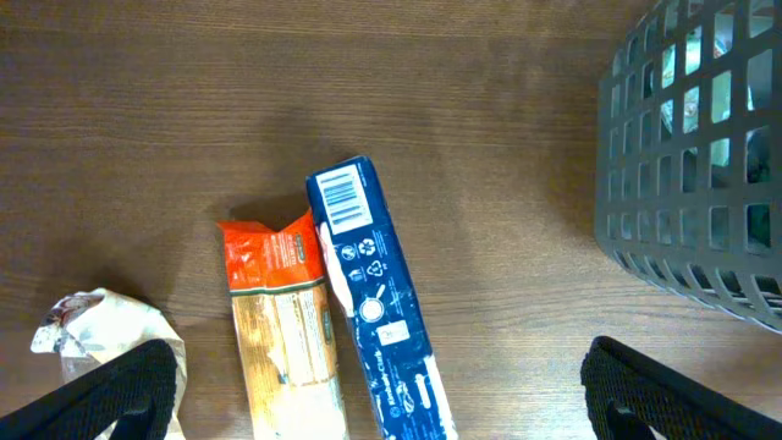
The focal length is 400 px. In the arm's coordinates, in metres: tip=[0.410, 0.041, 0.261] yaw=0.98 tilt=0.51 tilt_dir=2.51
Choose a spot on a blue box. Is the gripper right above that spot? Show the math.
Blue box: pixel (373, 287)
Where the gripper would land: (385, 280)
Gap right in the image ≈ -0.009 m
Gap up in the image ≈ -0.006 m
Image right, in the arm's axes = (cos(yaw), sin(yaw)) = (cos(0.98), sin(0.98)) = (0.557, 0.830)
Image up, in the arm's axes = (-sin(yaw), cos(yaw)) = (-0.830, 0.557)
Move = gap right * image right + gap up * image up = -0.009 * (0.557, 0.830) + (-0.006) * (-0.830, 0.557) = (0.000, -0.011) m
Target = tip + move = (0.410, 0.041) + (0.000, -0.011) = (0.410, 0.030) m
Length of the move = sqrt(0.000^2 + (-0.011)^2) = 0.011 m
Lined up (within 0.02 m)? 0.011 < 0.02, so yes
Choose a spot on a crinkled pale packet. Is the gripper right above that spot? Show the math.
Crinkled pale packet: pixel (99, 323)
Where the gripper would land: (385, 280)
Gap right in the image ≈ -0.218 m
Gap up in the image ≈ -0.036 m
Image right, in the arm's axes = (cos(yaw), sin(yaw)) = (cos(0.98), sin(0.98)) = (0.557, 0.830)
Image up, in the arm's axes = (-sin(yaw), cos(yaw)) = (-0.830, 0.557)
Move = gap right * image right + gap up * image up = -0.218 * (0.557, 0.830) + (-0.036) * (-0.830, 0.557) = (-0.092, -0.201) m
Target = tip + move = (0.410, 0.041) + (-0.092, -0.201) = (0.318, -0.160) m
Length of the move = sqrt((-0.092)^2 + (-0.201)^2) = 0.221 m
Lined up (within 0.02 m)? 0.221 >= 0.02, so no
